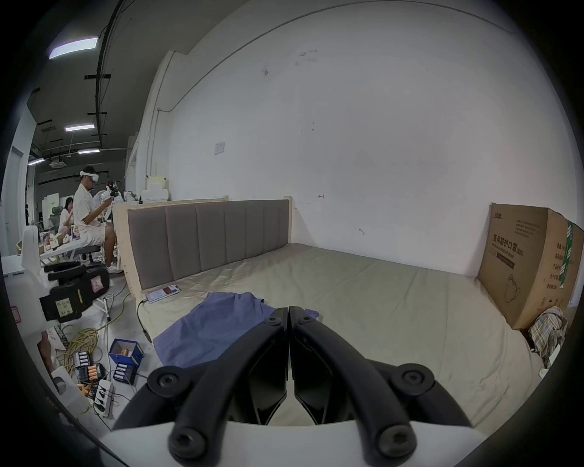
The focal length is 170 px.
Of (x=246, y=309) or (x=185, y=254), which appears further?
(x=185, y=254)

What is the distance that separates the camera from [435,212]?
83.6cm

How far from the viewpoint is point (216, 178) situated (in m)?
2.005

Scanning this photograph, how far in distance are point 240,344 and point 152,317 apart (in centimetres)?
61.3

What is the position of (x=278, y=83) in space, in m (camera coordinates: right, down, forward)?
(-0.135, -1.495, 1.281)

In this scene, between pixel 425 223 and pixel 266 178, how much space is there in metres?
1.344

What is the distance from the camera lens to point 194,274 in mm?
771

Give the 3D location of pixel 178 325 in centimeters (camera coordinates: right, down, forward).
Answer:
(-33.6, 27.0, 39.2)

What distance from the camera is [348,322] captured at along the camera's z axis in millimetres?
493

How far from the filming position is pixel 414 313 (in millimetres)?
495

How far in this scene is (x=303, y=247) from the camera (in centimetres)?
131.5

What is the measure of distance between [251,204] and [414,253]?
1105mm

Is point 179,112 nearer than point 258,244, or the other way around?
point 258,244

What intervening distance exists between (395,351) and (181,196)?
11.594 feet

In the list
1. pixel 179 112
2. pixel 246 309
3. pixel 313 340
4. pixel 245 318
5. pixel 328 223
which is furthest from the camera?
pixel 179 112

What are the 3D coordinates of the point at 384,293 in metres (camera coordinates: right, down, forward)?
(0.402, 0.257, 0.652)

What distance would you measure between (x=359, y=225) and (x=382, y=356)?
92.4 cm

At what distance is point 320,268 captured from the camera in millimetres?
918

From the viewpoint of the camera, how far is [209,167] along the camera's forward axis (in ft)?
6.795

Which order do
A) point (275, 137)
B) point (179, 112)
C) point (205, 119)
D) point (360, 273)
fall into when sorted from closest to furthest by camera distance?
1. point (360, 273)
2. point (275, 137)
3. point (205, 119)
4. point (179, 112)

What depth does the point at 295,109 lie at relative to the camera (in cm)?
125.0

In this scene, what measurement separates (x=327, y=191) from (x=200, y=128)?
233.6 centimetres

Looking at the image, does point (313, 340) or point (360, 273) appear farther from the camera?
point (360, 273)
